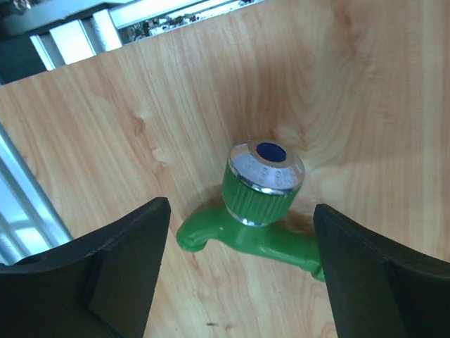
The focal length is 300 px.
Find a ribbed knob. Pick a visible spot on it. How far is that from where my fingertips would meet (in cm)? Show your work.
Where the fingertips would meet: pixel (240, 210), depth ≈ 14.9 cm
Ribbed knob: pixel (264, 175), depth ≈ 13.7 cm
Ahead = object depth - fingertip depth = 13.7 - 14.9 = -1.2 cm
Right of the fingertips ≈ 1.1 cm
Down from the fingertips ≈ -1.7 cm
Distance = √(ahead² + right² + down²) = √((-1.2)² + 1.1² + (-1.7)²) = 2.4 cm
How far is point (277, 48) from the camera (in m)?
0.15
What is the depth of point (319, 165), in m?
0.17
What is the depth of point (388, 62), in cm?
14.2
